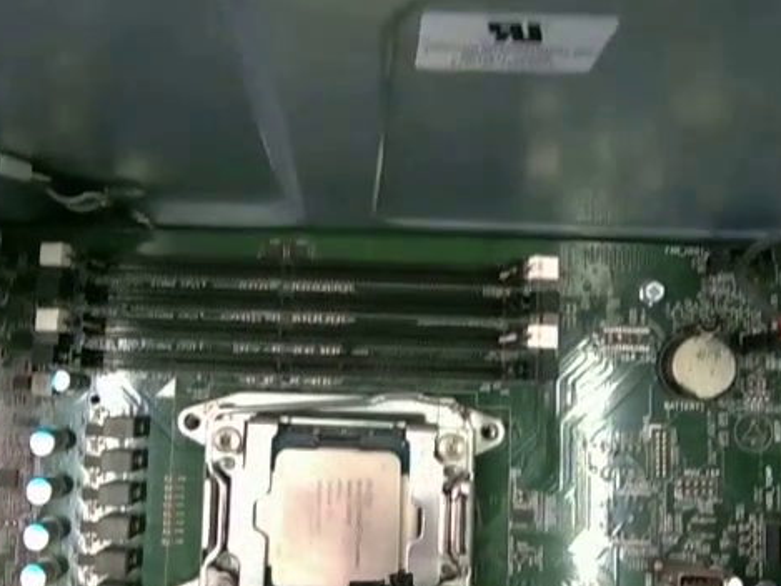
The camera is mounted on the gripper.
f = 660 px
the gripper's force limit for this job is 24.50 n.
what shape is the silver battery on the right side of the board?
it's round and flat, like a coin.
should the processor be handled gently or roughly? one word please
gently
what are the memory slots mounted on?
a green circuit board
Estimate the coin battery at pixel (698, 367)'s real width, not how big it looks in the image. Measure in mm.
23 mm.
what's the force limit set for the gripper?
the gripper's force limit is 24.50 n.
